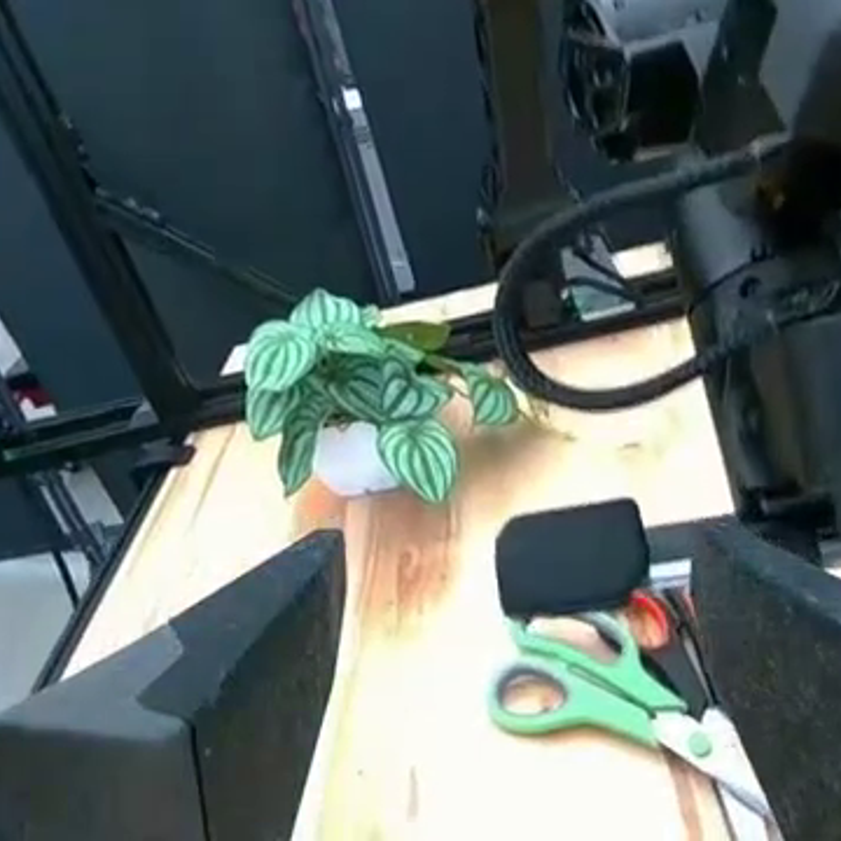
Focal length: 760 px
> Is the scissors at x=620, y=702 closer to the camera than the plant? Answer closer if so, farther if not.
closer
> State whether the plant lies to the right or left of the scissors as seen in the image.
left
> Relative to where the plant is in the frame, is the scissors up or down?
down
